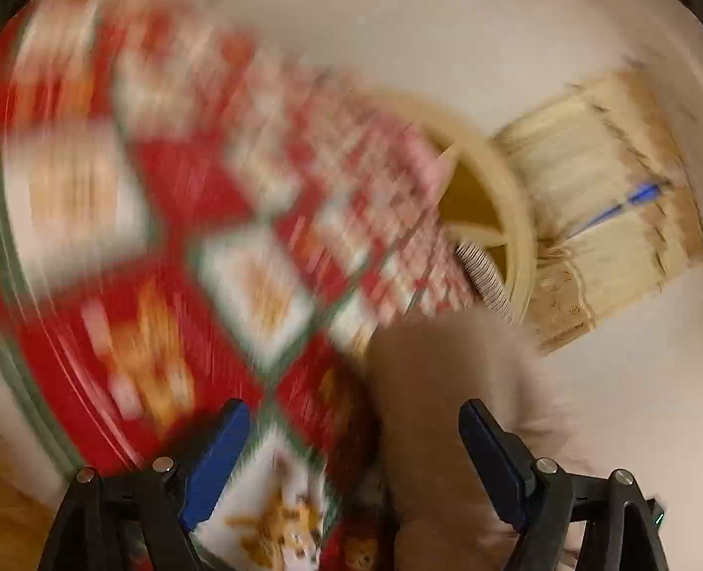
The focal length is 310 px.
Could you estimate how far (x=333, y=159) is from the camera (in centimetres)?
40.6

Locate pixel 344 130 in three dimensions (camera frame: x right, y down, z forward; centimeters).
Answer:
(-1.6, -33.6, 58.9)

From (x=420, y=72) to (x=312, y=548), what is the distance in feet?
6.514

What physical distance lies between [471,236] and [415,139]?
700 mm

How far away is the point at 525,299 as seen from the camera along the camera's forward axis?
161.2 cm

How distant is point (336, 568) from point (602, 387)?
2.233 meters

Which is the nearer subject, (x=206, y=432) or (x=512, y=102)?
(x=206, y=432)

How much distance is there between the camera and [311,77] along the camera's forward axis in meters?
0.641

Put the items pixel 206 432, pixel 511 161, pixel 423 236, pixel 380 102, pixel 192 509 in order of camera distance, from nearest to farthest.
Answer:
pixel 192 509, pixel 206 432, pixel 423 236, pixel 380 102, pixel 511 161

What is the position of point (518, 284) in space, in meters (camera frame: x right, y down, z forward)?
(1.002, -0.024, 1.608)

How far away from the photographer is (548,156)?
1.368m

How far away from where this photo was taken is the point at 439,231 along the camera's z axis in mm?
1149

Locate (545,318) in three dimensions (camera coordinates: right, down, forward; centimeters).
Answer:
(122.5, 18.3, 160.6)

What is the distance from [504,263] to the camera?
1610 millimetres

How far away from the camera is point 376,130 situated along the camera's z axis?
115.6 cm

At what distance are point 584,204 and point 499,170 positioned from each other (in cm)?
57.9

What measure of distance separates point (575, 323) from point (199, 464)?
2.090 metres

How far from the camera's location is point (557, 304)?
1567mm

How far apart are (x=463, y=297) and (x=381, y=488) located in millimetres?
855

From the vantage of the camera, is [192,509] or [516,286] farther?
[516,286]

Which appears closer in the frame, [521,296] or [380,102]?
[380,102]

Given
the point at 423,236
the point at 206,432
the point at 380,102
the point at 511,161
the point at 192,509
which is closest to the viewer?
the point at 192,509

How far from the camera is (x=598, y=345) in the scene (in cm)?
152.2
